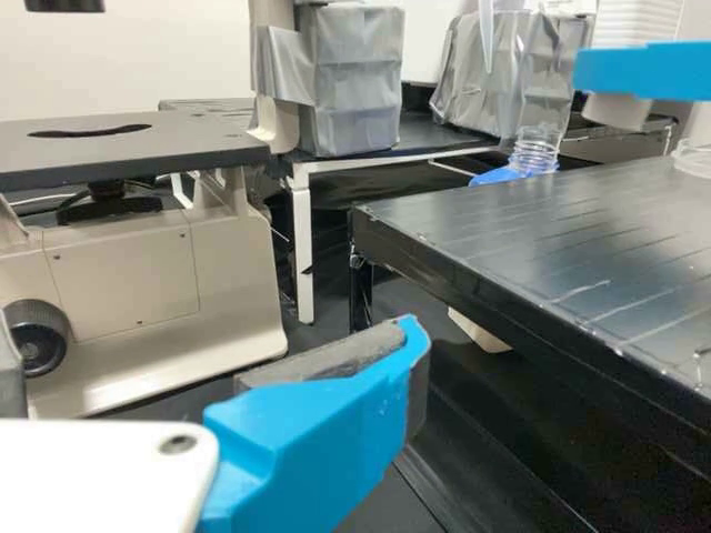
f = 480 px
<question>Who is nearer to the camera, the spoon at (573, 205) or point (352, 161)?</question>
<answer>no spoon in view</answer>
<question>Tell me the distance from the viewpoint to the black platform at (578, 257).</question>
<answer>approximately 221 mm</answer>
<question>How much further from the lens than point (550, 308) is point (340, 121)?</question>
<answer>approximately 220 mm</answer>
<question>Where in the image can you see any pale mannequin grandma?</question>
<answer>not in view</answer>
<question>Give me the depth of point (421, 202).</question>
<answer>approximately 296 mm</answer>
